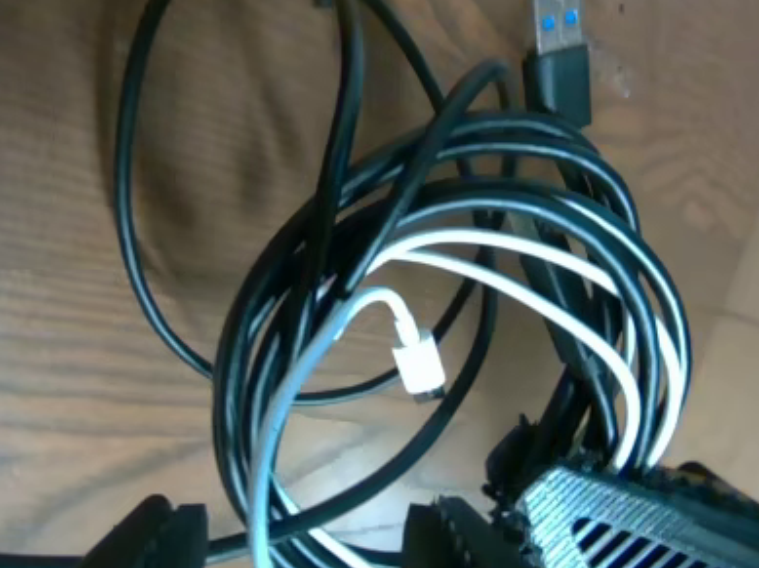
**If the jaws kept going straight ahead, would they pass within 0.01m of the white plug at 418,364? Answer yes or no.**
no

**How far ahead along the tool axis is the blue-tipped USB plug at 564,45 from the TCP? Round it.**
0.27m

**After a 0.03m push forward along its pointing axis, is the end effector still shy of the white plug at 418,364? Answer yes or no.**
yes

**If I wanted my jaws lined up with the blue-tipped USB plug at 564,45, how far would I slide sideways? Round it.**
right: 0.13m

